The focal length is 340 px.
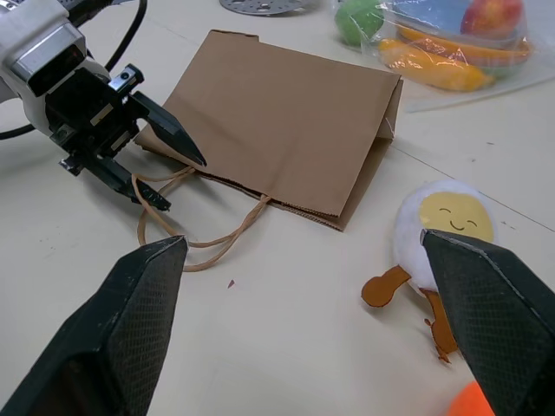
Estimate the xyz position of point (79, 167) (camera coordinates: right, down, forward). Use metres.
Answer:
(-0.141, -0.030, 0.246)

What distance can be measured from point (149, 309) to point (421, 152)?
324mm

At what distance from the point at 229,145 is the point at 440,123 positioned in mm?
238

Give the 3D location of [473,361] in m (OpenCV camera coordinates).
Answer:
(0.046, 0.035, 0.078)

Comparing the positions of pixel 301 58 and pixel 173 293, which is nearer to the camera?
pixel 173 293

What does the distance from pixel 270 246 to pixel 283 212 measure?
0.114ft

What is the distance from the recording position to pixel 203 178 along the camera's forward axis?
296 mm

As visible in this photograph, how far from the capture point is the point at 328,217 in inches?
10.60

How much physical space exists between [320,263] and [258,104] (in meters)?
0.157

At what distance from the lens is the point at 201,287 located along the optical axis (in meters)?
0.225

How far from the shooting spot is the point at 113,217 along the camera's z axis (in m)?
0.260

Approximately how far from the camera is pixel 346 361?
7.66 inches

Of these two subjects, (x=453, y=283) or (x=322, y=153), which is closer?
(x=453, y=283)

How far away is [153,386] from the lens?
7.4 centimetres

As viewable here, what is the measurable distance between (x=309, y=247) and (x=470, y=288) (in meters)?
0.174

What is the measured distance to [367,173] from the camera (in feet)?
1.018

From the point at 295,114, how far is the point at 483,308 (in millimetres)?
252

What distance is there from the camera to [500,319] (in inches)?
2.66

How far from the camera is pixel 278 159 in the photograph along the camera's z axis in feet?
0.945

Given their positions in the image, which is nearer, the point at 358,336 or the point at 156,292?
the point at 156,292

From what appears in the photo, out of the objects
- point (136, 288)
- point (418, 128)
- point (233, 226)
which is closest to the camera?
point (136, 288)

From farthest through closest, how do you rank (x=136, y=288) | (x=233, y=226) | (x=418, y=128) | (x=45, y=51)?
1. (x=418, y=128)
2. (x=233, y=226)
3. (x=45, y=51)
4. (x=136, y=288)

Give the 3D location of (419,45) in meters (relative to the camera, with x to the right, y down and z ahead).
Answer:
(0.190, -0.213, 0.442)
